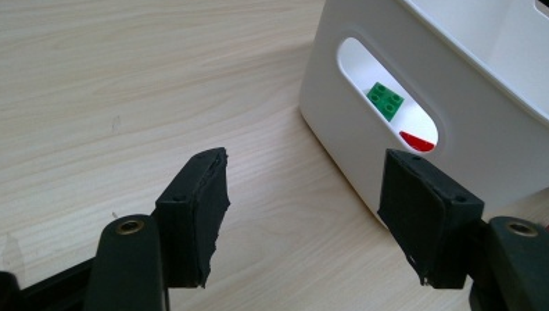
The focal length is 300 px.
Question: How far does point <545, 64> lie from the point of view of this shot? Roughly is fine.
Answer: 30 cm

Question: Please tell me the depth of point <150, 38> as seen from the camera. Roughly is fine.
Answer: 31 cm

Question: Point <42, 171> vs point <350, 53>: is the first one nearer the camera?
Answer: yes

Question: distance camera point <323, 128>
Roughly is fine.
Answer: 25 cm

